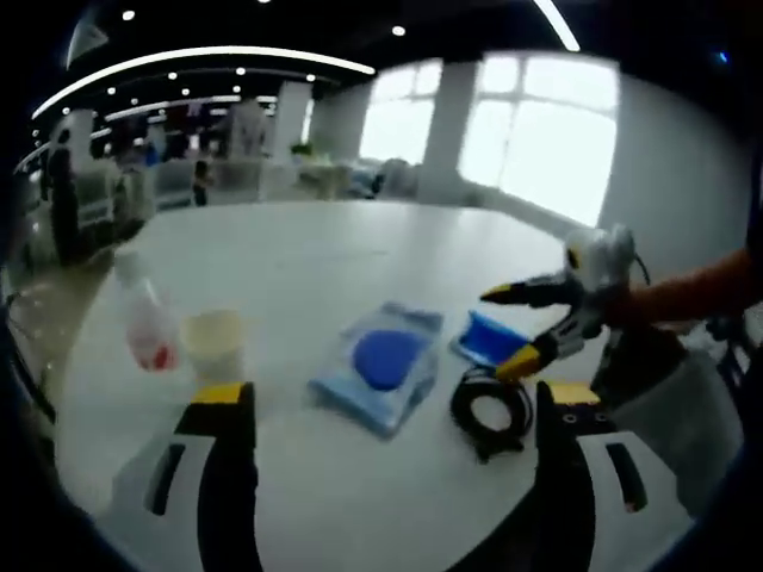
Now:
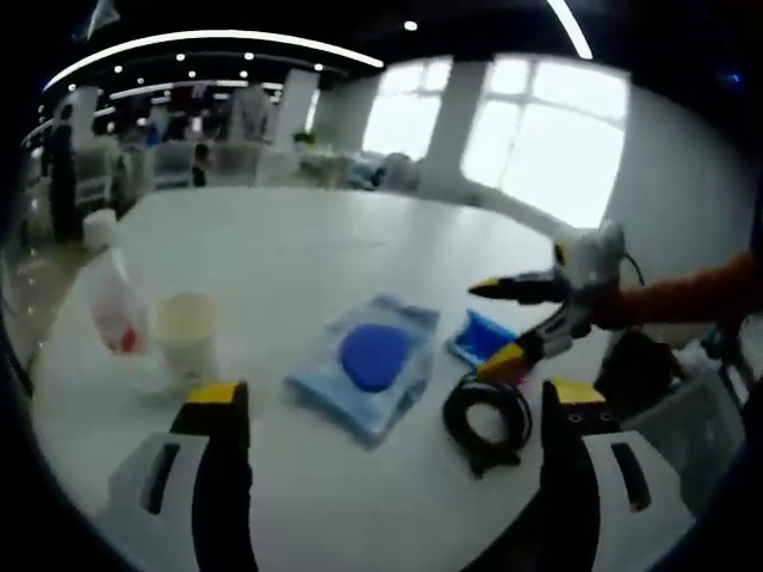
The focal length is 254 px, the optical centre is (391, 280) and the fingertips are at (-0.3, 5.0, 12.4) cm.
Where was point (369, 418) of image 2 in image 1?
[383, 414]
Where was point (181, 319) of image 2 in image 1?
[209, 336]
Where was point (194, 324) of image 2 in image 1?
[221, 339]
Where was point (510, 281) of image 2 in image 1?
[522, 286]
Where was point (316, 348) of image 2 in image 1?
[333, 354]
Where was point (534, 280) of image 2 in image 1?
[546, 284]
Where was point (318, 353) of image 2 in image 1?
[335, 358]
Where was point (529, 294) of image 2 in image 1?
[541, 298]
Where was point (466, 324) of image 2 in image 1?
[469, 325]
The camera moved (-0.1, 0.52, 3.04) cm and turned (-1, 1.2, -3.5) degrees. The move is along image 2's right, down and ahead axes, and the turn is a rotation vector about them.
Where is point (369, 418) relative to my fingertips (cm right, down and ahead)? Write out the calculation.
Match in image 1: (383, 414)
Lens distortion: too large to triangulate
Depth ≈ 21.3 cm
Right of the camera ≈ -2.2 cm
Down from the camera ≈ 13.1 cm
From the fingertips = (right, down, depth) − fingertips = (-2.2, 13.1, 21.3) − (-0.3, 5.0, 12.4) = (-1.9, 8.1, 8.9) cm
Between the fingers? no
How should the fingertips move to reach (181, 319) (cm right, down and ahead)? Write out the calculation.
Match in image 1: (209, 336)
Lens distortion: too large to triangulate
Depth ≈ 16.0 cm
Right of the camera ≈ -18.1 cm
Down from the camera ≈ 3.4 cm
From the fingertips = (right, down, depth) − fingertips = (-18.1, 3.4, 16.0) − (-0.3, 5.0, 12.4) = (-17.8, -1.6, 3.6) cm
Between the fingers? no
